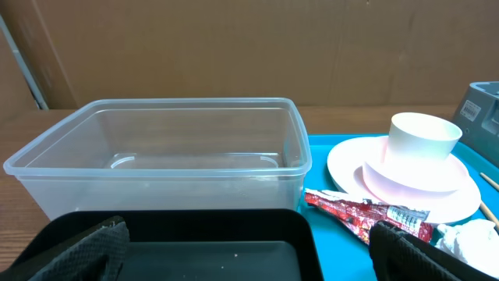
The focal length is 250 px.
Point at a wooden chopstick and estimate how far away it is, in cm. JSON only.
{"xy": [484, 208], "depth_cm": 30.8}
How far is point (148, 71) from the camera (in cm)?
59.0
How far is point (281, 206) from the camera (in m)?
0.272
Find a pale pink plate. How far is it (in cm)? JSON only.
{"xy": [451, 208], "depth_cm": 28.6}
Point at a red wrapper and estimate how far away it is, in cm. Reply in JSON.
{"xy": [357, 211], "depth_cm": 28.1}
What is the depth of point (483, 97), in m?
0.397
